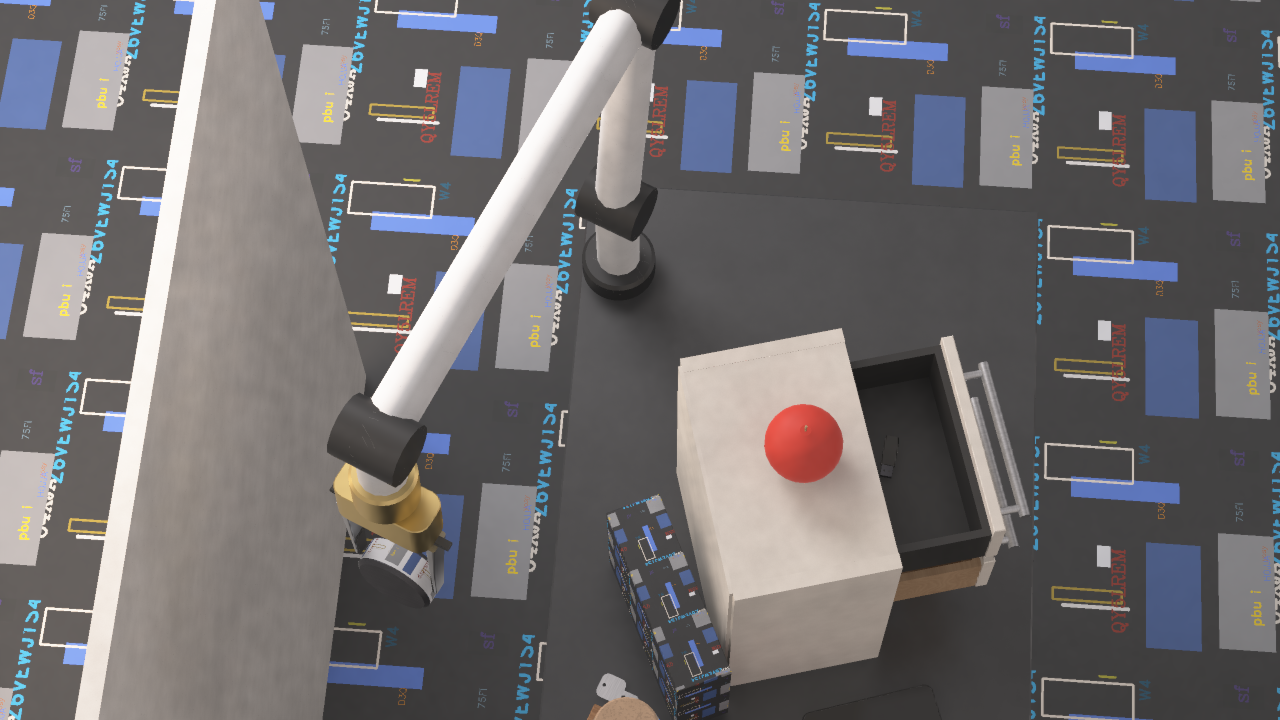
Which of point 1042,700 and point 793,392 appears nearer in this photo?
point 793,392

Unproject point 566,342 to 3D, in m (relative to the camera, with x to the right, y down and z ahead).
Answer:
(-0.104, -0.025, 3.565)

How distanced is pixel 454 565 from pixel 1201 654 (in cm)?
101.8

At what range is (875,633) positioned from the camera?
2604 mm

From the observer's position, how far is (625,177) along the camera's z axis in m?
2.63

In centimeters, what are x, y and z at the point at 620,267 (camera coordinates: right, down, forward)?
(-2.2, -10.4, 281.3)

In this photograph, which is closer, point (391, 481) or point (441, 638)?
point (391, 481)

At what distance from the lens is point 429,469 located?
349.1cm

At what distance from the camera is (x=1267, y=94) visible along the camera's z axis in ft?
12.17

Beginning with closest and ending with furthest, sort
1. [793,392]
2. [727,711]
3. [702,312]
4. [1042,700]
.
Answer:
[793,392] < [727,711] < [702,312] < [1042,700]

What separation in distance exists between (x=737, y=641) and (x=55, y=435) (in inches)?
53.53

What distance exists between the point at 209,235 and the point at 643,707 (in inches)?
24.51

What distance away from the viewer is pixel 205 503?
250.8 centimetres

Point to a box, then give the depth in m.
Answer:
(668, 611), 2.547 m

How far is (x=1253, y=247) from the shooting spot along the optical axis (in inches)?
142.25

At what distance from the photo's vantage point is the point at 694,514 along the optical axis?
2.64 meters

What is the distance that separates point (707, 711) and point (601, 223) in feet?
1.75

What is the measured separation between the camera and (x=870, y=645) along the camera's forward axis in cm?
264.3
